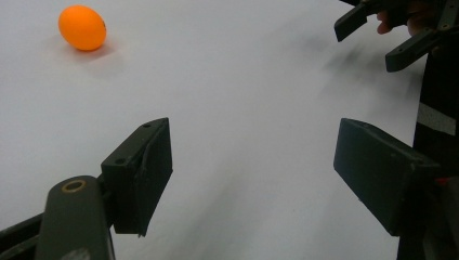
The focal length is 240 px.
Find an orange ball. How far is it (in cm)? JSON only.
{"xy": [81, 24], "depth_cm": 21.6}
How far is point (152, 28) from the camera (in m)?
0.29
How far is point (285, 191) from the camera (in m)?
0.17
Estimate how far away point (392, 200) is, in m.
0.07
